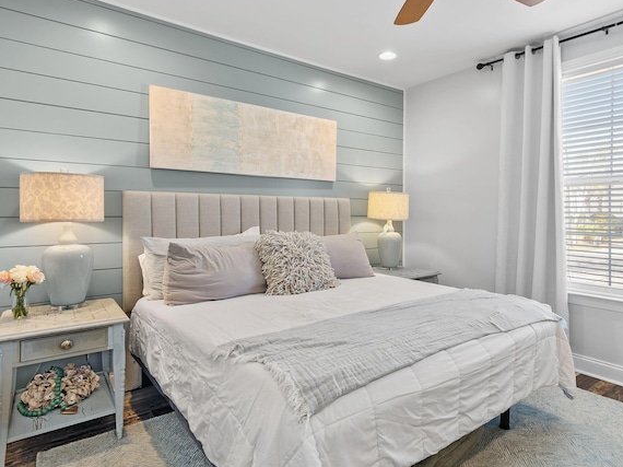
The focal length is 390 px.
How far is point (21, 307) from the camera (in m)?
2.012
